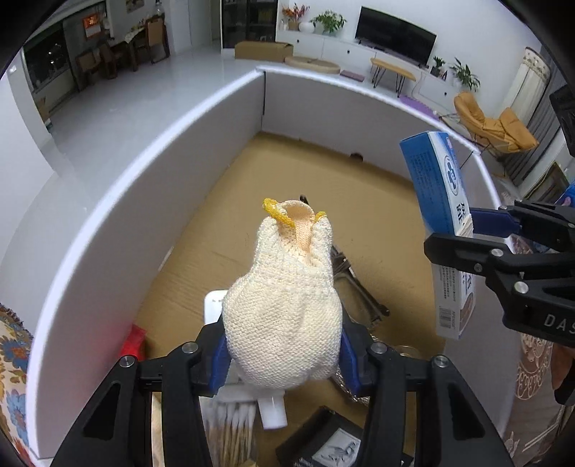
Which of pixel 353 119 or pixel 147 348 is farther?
pixel 353 119

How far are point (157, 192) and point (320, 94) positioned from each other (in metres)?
0.208

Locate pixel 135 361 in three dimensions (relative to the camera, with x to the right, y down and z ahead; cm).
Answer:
(-6.2, 5.0, 6.8)

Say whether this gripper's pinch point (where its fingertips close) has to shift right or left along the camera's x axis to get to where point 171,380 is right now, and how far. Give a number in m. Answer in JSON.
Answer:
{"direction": "left", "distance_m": 0.039}

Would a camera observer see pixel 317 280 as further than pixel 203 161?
No

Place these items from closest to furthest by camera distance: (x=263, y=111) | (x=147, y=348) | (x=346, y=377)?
(x=346, y=377)
(x=147, y=348)
(x=263, y=111)

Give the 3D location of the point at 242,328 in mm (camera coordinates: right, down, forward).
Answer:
(-17, 38, 93)

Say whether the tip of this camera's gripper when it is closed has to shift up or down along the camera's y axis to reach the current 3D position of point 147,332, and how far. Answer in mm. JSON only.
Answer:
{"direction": "down", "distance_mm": 39}

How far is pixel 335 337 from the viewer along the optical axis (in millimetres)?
93

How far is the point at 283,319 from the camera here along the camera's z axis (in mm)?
94

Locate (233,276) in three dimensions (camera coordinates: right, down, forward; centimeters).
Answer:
(-4.1, 2.7, 18.2)

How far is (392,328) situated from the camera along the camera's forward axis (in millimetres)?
171

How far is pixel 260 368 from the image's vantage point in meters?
0.087

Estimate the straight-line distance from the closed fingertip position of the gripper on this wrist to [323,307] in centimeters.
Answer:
3.7

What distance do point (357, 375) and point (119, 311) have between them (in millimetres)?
160

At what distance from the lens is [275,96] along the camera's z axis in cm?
23.2

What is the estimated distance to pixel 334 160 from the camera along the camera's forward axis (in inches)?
10.49

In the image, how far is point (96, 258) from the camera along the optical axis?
93 mm

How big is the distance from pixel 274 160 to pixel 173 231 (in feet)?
0.491

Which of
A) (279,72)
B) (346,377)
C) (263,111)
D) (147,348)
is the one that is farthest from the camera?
(263,111)

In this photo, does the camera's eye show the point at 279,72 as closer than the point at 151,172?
No

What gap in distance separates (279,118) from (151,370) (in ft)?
0.973

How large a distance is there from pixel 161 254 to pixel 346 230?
6.97 inches

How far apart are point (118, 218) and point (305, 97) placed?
0.777 feet

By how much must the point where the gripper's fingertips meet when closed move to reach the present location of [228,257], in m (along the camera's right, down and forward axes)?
(-0.047, -0.024, 0.060)

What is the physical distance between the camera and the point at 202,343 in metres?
0.087

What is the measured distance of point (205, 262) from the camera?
186mm
